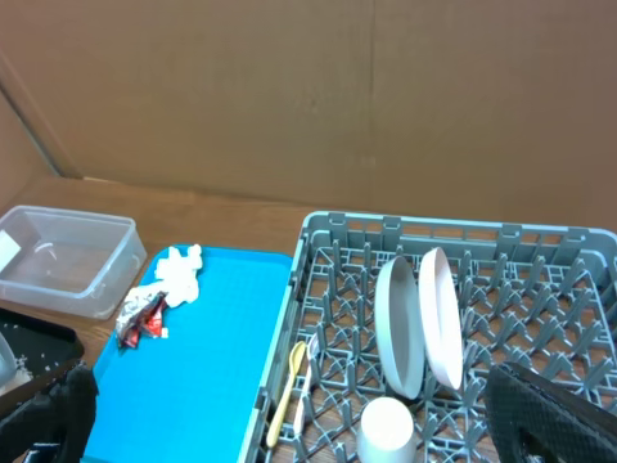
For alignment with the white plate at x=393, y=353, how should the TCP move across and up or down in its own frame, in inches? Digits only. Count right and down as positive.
(4.8, 10.5)

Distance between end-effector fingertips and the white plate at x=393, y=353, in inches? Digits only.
17.1

